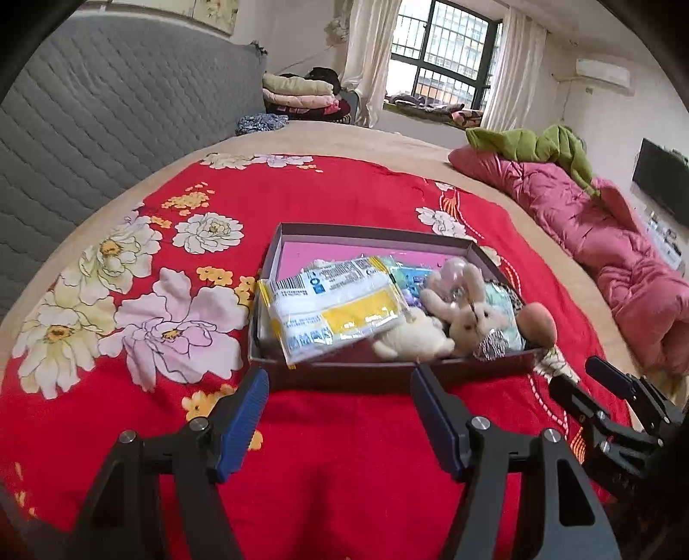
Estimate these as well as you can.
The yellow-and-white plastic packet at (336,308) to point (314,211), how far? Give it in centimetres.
28.2 cm
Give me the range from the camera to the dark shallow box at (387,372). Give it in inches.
7.5 in
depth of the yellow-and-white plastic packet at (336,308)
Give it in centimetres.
20.0 cm
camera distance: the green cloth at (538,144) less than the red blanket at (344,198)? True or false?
false
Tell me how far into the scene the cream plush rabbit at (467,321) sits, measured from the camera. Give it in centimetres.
20.0 cm
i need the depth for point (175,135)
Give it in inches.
23.6 in
